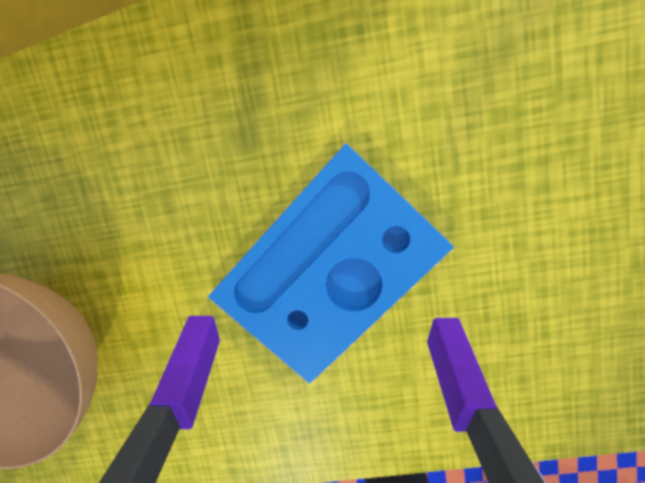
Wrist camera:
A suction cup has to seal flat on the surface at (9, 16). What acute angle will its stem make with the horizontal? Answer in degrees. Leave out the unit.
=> 0
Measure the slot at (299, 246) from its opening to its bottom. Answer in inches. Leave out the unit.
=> 0.2
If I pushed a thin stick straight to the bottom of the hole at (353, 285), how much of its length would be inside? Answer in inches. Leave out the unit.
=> 0.3
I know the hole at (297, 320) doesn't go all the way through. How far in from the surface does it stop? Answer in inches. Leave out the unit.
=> 0.3
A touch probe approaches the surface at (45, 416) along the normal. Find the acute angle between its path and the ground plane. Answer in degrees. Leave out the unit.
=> 37
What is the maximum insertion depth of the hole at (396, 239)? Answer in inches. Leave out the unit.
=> 0.3
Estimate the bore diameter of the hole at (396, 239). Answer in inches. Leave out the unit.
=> 0.6
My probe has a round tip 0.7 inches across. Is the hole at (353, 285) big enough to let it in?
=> Yes.
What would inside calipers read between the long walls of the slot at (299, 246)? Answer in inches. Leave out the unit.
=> 0.9
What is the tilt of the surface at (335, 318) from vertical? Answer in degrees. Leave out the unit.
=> 90
